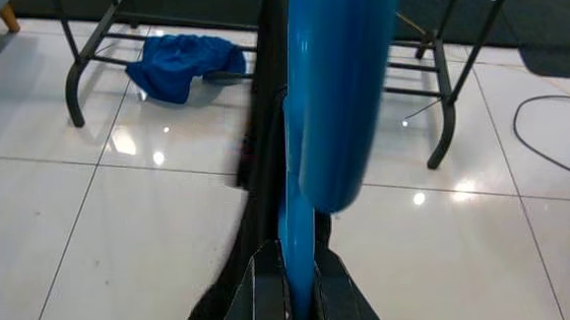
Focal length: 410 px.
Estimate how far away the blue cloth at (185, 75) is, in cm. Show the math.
True span: about 16.7 cm
Edges: (185, 36), (185, 100)
Span in pixels = 100 - 36 = 64 px
Depth = focal length * true span / span in pixels = 410 * 16.7 / 64 = 107.0 cm
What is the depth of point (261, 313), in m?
0.071
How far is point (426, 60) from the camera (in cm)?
131.0
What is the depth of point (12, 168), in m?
1.038
